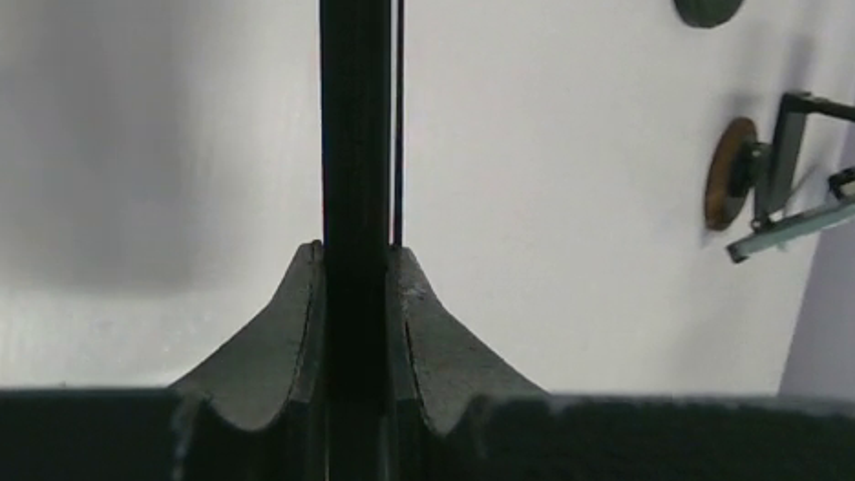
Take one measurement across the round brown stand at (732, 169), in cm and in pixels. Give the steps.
Physical span ≈ 9.0 cm
Opposite edges: (722, 229), (741, 117)
Apparent span = sqrt((741 - 722)^2 + (229 - 117)^2) = 114 px
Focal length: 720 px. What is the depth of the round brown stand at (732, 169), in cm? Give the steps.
Depth = focal length * physical span / apparent span = 720 * 9.0 / 114 = 56.8 cm
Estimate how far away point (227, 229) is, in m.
0.24
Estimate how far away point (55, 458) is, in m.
0.03
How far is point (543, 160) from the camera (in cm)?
37.1
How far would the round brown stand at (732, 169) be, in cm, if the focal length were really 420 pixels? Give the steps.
Depth = focal length * physical span / apparent span = 420 * 9.0 / 114 = 33.2 cm
